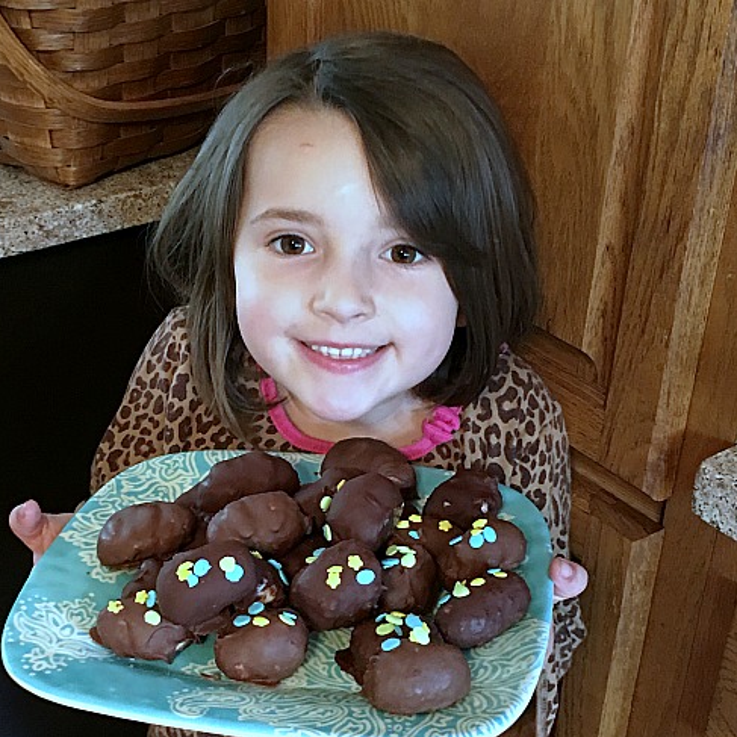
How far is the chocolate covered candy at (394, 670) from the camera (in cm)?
82.8
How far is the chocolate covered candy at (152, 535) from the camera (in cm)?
95.5
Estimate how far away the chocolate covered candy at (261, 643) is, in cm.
85.8
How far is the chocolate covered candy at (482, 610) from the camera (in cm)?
88.1
